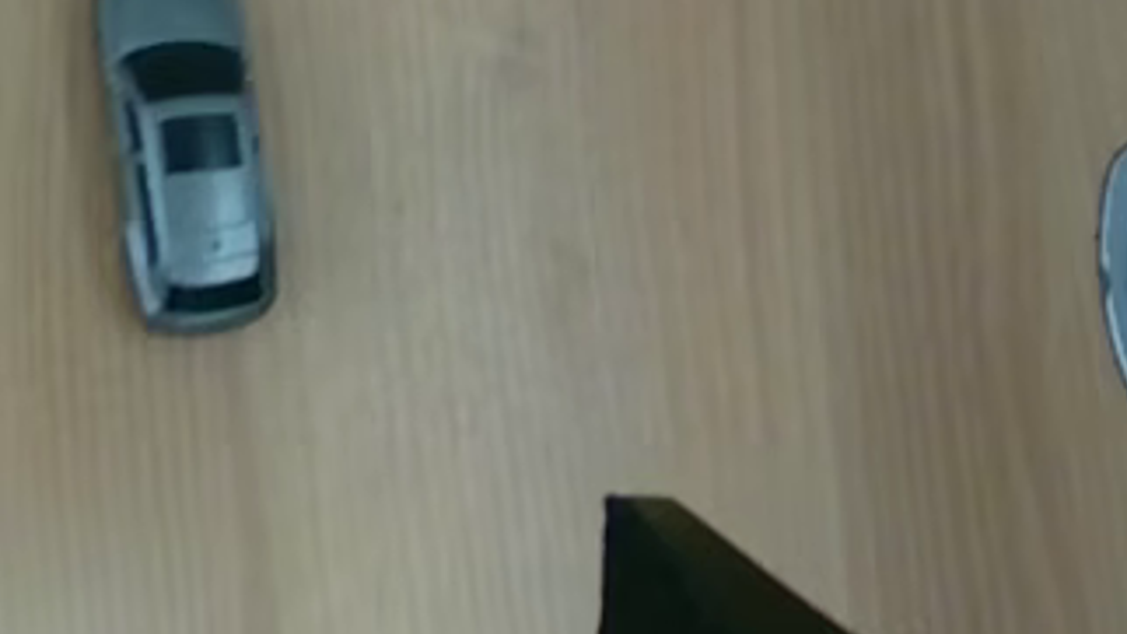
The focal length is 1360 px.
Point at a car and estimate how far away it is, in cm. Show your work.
Pixel: (173, 22)
Endpoints: (118, 152), (257, 135)
Span in the image = √((257 - 118)² + (152 - 135)²) = 140 px
True span ≈ 2.4 cm
Distance = focal length · true span / span in the image = 1360 · 2.4 / 140 = 23.3 cm
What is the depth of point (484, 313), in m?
0.267
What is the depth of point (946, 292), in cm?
29.7
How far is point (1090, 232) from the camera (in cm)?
31.0
